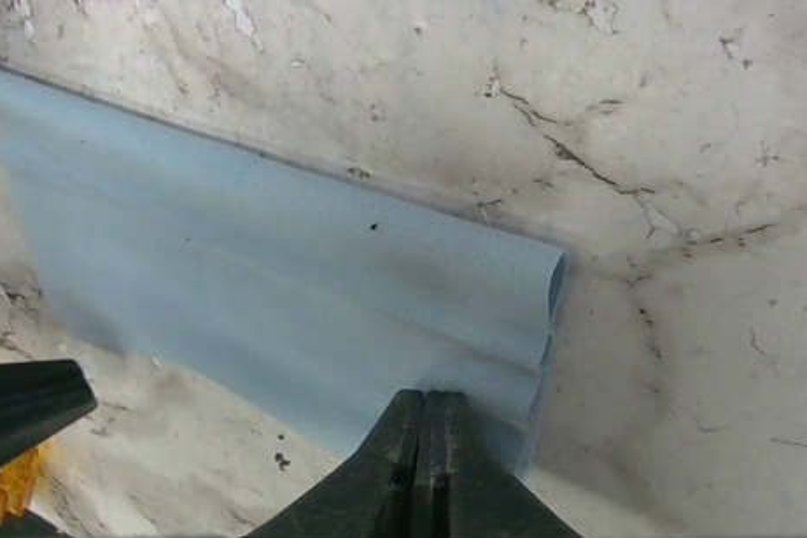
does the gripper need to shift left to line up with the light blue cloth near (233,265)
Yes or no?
Yes.
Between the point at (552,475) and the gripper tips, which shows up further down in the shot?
The point at (552,475).
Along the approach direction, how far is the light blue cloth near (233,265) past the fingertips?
About 1.1 inches.
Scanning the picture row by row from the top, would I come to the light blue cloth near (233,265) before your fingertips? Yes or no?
Yes.
